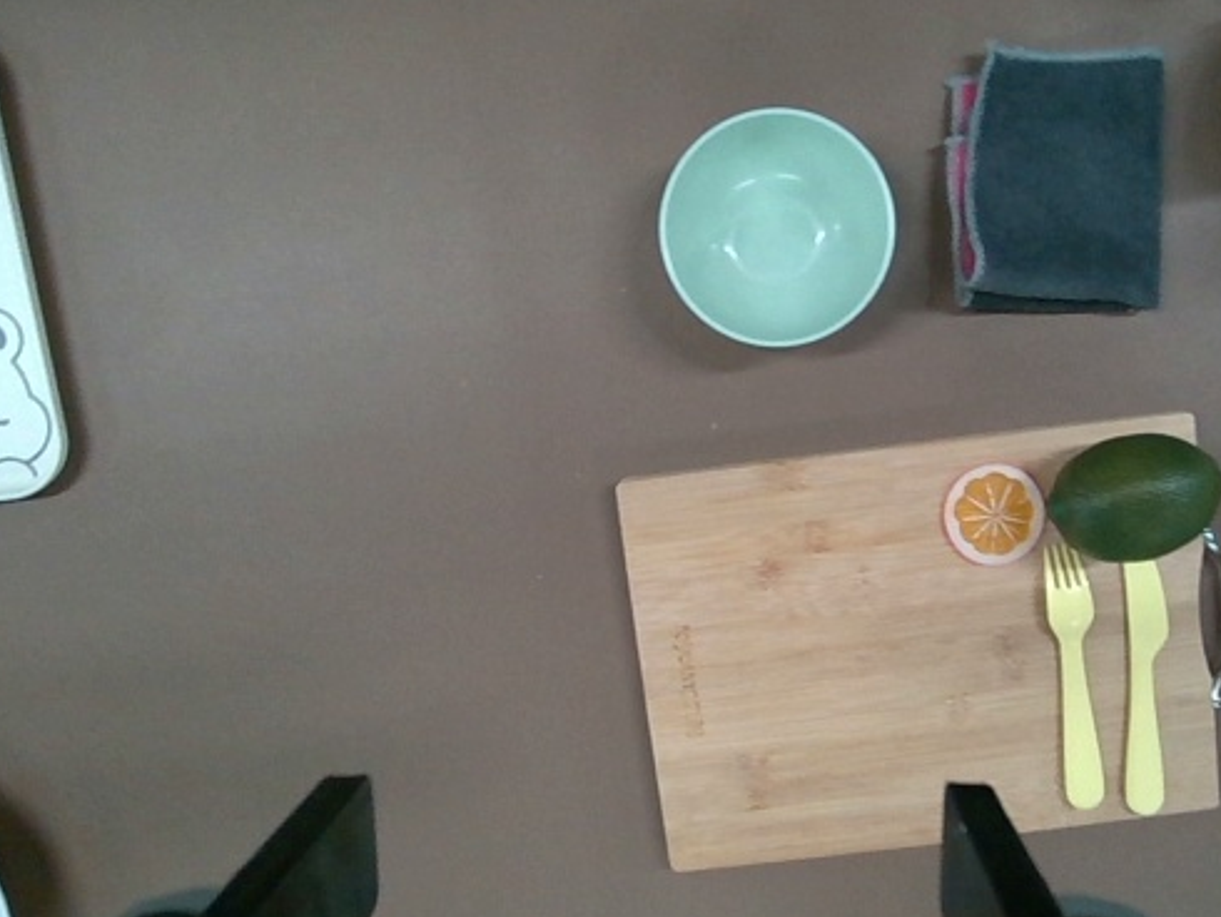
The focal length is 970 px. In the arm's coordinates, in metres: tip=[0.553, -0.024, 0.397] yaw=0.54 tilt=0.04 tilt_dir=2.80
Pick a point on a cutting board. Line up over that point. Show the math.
Cutting board: pixel (838, 669)
Spot straight below the gripper: (723, 501)
Offset right in the image ≈ 0.065 m
Offset up in the image ≈ -0.100 m
Image right, in the arm's axes = (cos(yaw), sin(yaw)) = (cos(0.54), sin(0.54)) = (0.858, 0.514)
Image up, in the arm's axes = (-sin(yaw), cos(yaw)) = (-0.514, 0.858)
Move = offset right × image right + offset up × image up = 0.065 × (0.858, 0.514) + (-0.100) × (-0.514, 0.858) = (0.107, -0.052) m
Goal = tip + move = (0.553, -0.024) + (0.107, -0.052) = (0.660, -0.076) m
Distance to move = √(0.107² + (-0.052)²) = 0.119 m
Already lined up (within 0.02 m)? 0.119 ≥ 0.02, so no
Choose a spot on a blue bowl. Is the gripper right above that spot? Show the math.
Blue bowl: pixel (778, 215)
Spot straight below the gripper: (723, 501)
Offset right in the image ≈ 0.034 m
Offset up in the image ≈ 0.159 m
Image right, in the arm's axes = (cos(yaw), sin(yaw)) = (cos(0.54), sin(0.54)) = (0.858, 0.514)
Image up, in the arm's axes = (-sin(yaw), cos(yaw)) = (-0.514, 0.858)
Move = offset right × image right + offset up × image up = 0.034 × (0.858, 0.514) + 0.159 × (-0.514, 0.858) = (-0.053, 0.154) m
Goal = tip + move = (0.553, -0.024) + (-0.053, 0.154) = (0.500, 0.130) m
Distance to move = √((-0.053)² + 0.154²) = 0.163 m
Lined up (within 0.02 m)? 0.163 ≥ 0.02, so no
